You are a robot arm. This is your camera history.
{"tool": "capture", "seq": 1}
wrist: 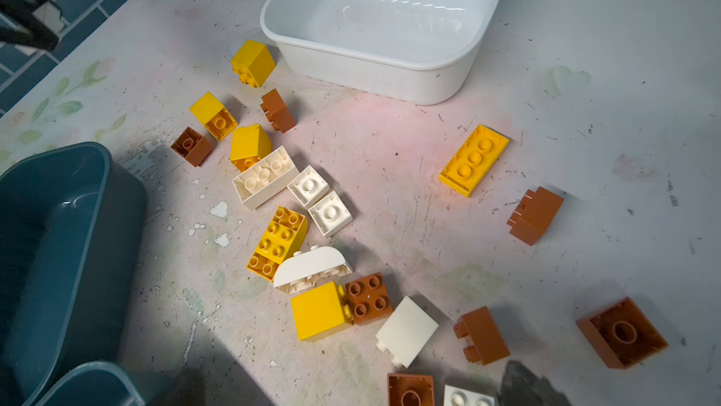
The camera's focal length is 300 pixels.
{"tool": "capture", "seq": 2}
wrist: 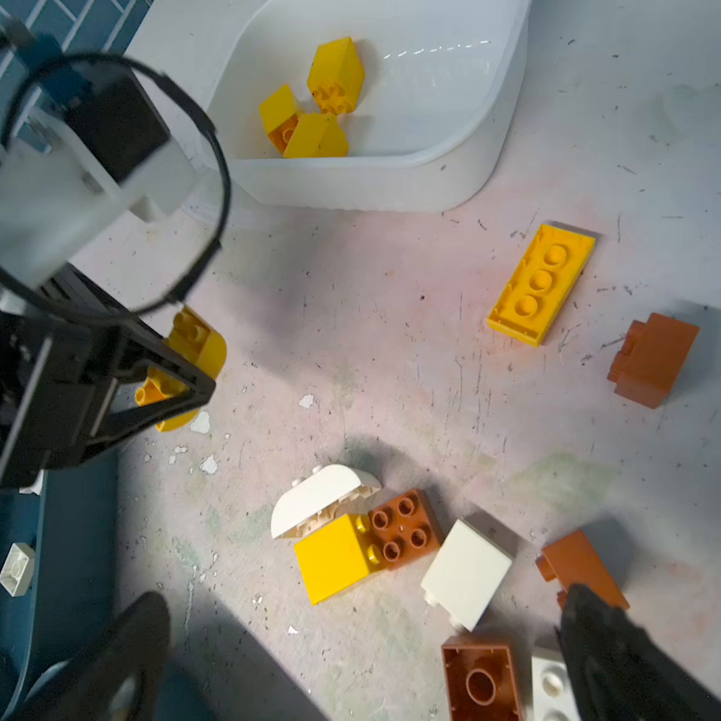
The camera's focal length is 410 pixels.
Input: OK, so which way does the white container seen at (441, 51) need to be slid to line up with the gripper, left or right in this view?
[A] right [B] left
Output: B
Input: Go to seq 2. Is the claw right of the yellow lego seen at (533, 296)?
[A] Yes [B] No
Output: B
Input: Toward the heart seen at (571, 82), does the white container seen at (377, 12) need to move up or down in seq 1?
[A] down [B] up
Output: A
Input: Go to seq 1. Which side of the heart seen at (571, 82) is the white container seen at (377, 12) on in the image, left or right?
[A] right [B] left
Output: B
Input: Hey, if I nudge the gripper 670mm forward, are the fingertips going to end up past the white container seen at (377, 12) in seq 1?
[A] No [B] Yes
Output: B
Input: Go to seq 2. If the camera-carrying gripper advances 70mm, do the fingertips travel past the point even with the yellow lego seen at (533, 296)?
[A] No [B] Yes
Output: A
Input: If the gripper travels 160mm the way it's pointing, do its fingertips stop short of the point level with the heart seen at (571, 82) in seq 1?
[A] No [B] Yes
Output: B
